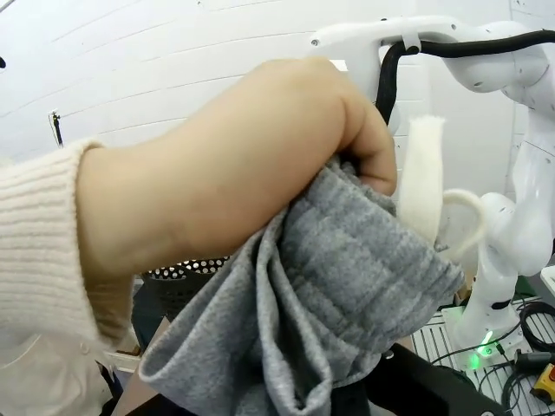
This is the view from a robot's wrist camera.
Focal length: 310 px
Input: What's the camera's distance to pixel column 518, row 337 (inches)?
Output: 25 inches
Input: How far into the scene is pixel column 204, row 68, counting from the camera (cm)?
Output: 158 centimetres
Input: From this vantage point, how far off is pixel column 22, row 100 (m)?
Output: 1.75 metres
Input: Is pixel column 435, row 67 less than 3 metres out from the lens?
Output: yes
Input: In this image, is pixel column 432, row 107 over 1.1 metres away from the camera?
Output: yes
